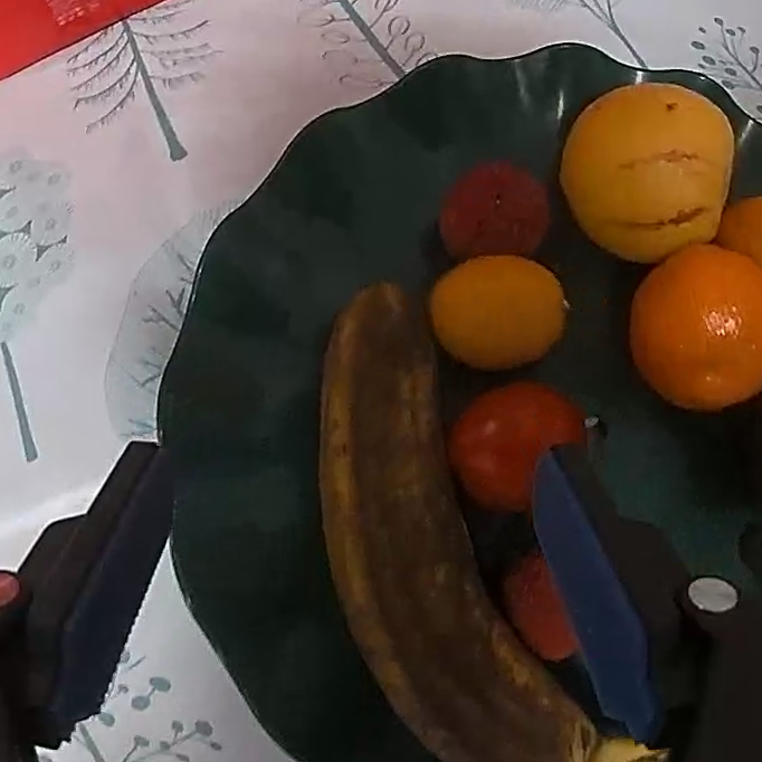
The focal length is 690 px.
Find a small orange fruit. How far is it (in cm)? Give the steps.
Location: (496, 312)
Edge pixels: (429, 313), (567, 313)
Size in pixels = 567 − 429 = 138 px
True size ≈ 3.7 cm
Depth = focal length × true size / size in pixels = 690 × 3.7 / 138 = 18.5 cm
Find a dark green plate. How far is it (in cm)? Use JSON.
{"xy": [237, 240], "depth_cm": 19.1}
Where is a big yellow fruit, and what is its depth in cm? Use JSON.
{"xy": [645, 173], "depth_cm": 16.7}
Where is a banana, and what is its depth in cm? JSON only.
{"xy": [416, 564], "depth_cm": 14.7}
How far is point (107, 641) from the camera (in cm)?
8.1
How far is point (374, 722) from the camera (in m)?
0.142
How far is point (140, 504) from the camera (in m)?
0.102
